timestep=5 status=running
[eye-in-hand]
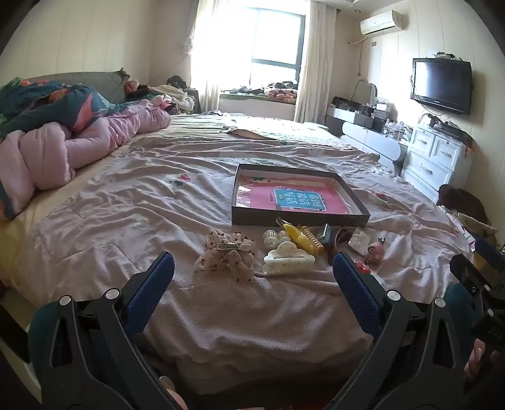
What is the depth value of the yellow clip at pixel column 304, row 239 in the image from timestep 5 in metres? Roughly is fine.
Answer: About 0.30 metres from the camera.
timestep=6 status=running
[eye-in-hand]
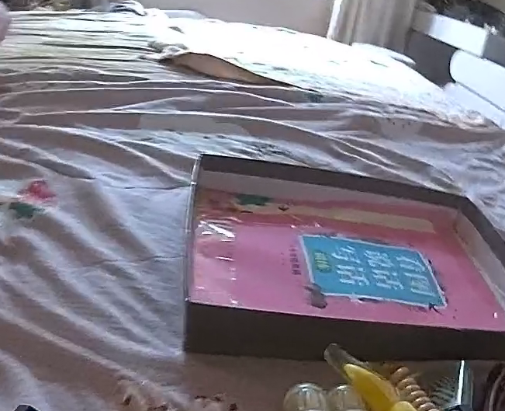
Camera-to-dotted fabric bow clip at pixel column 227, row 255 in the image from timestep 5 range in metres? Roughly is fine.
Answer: Depth: 0.26 metres.
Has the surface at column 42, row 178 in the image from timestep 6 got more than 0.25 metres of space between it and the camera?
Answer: Yes.
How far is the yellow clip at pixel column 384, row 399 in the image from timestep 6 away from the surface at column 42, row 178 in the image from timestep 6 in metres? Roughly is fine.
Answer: It's about 0.37 metres.
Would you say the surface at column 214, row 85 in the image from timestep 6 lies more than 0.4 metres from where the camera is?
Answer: Yes.
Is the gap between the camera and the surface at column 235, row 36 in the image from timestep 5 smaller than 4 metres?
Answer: Yes.
